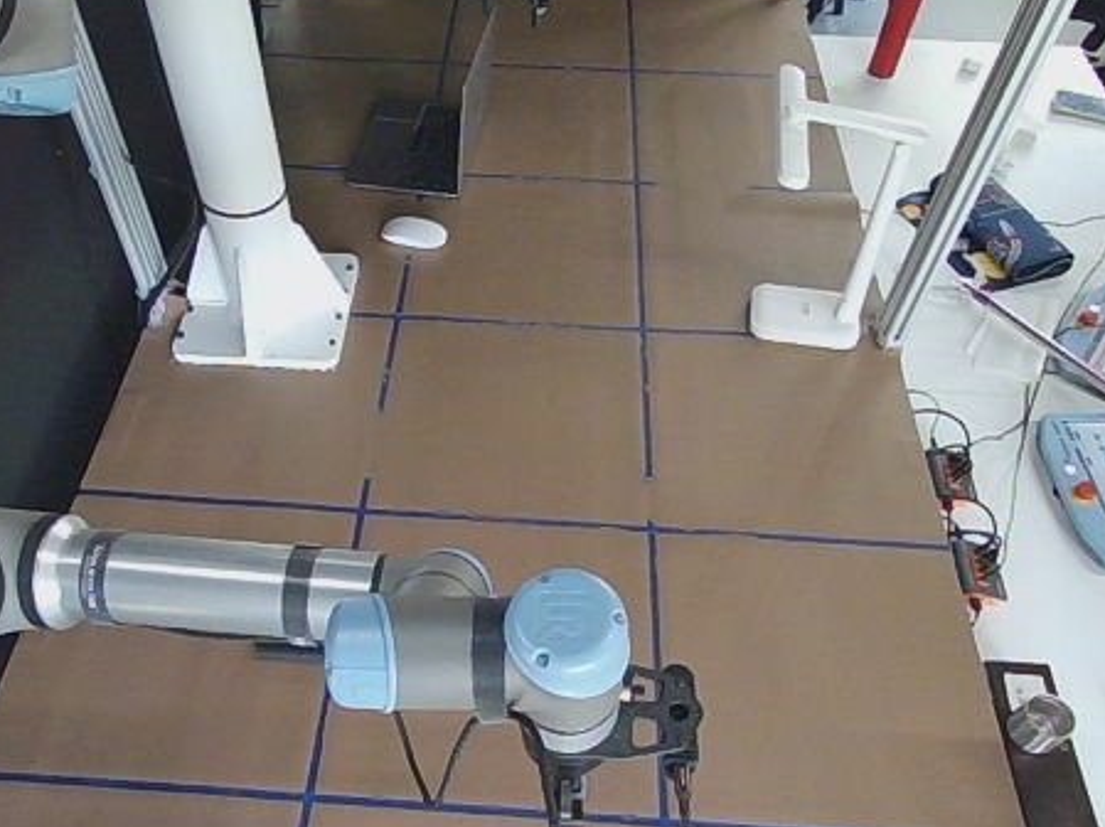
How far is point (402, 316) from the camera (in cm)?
148.7
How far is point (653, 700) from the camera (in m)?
0.68
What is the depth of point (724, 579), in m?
1.19
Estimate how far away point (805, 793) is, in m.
1.03
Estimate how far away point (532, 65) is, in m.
1.95
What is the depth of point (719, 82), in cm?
190.0
